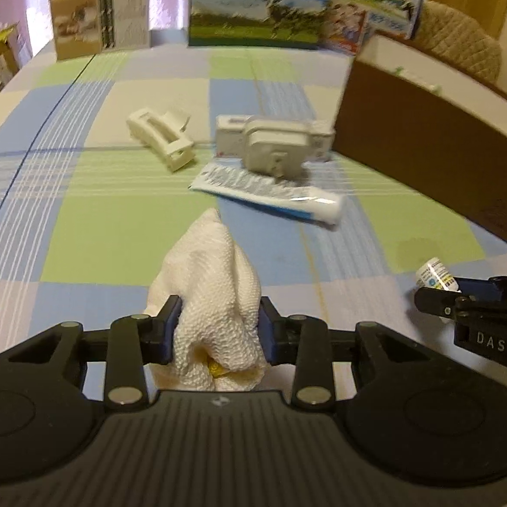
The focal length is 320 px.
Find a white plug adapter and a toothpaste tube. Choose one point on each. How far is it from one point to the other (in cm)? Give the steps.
White plug adapter: pixel (274, 149), depth ≈ 28.5 cm
Toothpaste tube: pixel (267, 193), depth ≈ 28.6 cm
Offset across the image ≈ 4.1 cm
Depth offset = 28.6 − 28.5 = 0.1 cm
Distance = √(offset across the image² + depth offset²) = √(4.1² + 0.1²) = 4.1 cm
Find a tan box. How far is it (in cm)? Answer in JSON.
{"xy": [99, 17], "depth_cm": 45.4}
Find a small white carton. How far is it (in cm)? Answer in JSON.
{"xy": [229, 135], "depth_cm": 32.1}
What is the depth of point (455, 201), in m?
0.305
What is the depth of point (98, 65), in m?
0.481
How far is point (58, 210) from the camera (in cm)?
27.5
